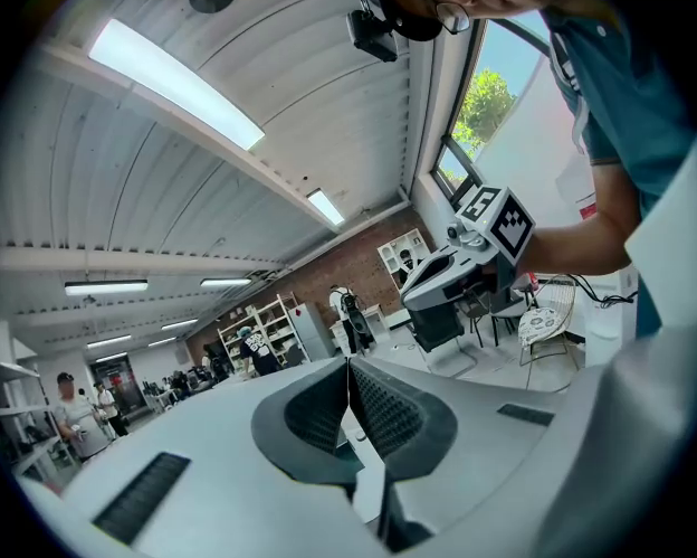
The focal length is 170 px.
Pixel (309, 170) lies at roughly 295 cm from the camera.
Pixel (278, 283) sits 728 cm from the camera.
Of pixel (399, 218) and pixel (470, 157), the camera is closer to pixel (470, 157).
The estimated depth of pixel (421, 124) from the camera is 241 cm.
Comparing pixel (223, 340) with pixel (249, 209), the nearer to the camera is pixel (249, 209).
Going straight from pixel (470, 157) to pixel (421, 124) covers 121 cm.
